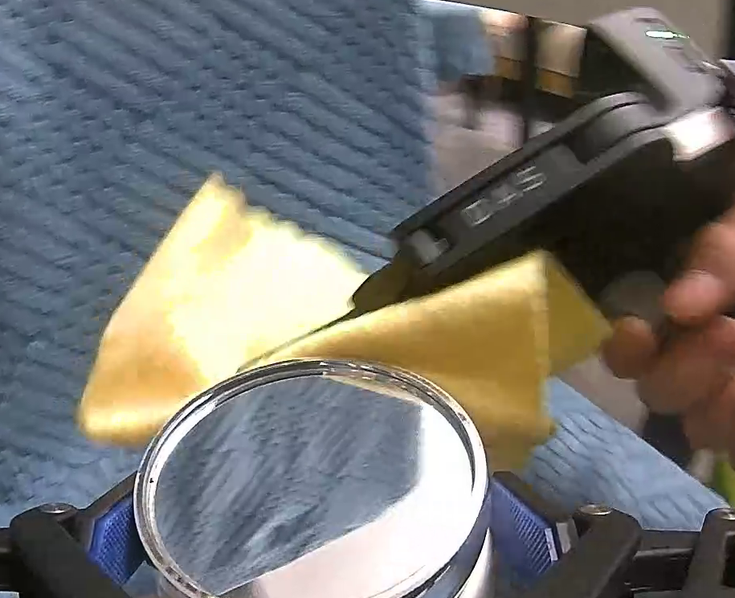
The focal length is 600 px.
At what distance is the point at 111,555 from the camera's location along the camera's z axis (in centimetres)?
9.8

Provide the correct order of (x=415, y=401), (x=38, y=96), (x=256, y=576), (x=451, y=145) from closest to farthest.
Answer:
(x=256, y=576)
(x=415, y=401)
(x=38, y=96)
(x=451, y=145)

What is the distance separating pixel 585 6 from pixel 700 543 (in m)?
0.46

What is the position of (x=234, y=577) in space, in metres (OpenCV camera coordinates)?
(-0.023, 0.049, 0.096)

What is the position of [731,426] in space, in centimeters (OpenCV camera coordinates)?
(11.8, 3.9, 16.6)

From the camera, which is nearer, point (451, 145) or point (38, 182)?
point (38, 182)

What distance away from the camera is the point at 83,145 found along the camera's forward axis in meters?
0.24

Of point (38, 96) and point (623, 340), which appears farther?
point (38, 96)

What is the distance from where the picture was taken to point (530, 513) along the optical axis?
0.360 feet

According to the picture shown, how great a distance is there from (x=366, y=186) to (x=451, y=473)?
23.5cm

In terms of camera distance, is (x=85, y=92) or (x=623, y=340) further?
(x=85, y=92)

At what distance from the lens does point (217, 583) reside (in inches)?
3.76

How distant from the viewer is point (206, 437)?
0.399 ft

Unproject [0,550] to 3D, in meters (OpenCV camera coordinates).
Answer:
(-0.062, 0.043, 0.082)

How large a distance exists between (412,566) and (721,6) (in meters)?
0.40

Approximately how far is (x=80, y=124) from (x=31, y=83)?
3.0 cm

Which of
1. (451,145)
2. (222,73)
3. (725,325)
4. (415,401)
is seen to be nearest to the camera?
(415,401)

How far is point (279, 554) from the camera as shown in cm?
10.0

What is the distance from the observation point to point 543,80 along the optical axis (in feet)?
4.90

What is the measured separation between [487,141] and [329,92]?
4.970ft

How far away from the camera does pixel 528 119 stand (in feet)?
5.03

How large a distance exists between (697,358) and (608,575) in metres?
0.11

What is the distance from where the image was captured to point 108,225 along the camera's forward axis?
0.855ft
